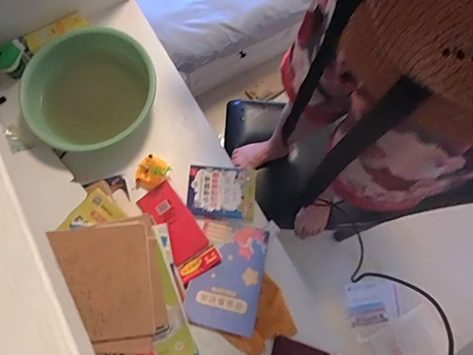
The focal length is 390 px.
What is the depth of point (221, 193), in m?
0.845
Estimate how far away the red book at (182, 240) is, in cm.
81.9
